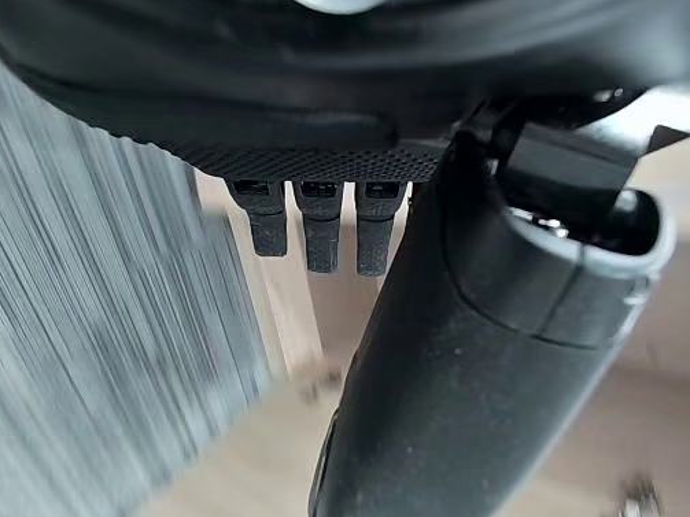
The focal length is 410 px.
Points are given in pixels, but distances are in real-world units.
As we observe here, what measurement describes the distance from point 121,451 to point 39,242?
37.4 cm

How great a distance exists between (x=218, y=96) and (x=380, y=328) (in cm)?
4.7

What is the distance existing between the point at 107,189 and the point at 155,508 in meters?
0.52

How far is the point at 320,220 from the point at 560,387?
0.12m

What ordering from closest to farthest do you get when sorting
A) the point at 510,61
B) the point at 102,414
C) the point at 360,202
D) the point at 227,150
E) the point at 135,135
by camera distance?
1. the point at 510,61
2. the point at 135,135
3. the point at 227,150
4. the point at 360,202
5. the point at 102,414

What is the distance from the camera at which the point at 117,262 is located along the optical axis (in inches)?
26.59

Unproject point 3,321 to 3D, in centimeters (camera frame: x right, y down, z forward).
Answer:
(-45.9, 8.5, 57.8)

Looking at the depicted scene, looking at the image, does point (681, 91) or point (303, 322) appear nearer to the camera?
point (681, 91)

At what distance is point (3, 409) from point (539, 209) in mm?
758

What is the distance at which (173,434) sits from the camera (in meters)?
0.79

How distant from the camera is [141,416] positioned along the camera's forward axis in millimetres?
740

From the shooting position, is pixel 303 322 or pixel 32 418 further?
pixel 303 322

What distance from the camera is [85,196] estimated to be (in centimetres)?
63.0

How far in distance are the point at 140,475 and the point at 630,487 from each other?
0.76 meters

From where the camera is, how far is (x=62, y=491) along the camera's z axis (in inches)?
25.95

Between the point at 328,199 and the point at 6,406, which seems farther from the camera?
the point at 6,406

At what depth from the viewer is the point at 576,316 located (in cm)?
5.9

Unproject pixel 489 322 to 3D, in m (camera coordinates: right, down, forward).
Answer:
(0.022, 0.010, 0.062)

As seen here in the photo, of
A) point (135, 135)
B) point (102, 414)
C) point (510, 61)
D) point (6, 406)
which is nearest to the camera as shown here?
point (510, 61)

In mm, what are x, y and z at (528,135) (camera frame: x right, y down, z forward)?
(25, -17, 56)

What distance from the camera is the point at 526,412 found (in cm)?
6.8

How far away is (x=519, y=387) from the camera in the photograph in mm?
66

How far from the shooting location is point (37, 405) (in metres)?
0.62
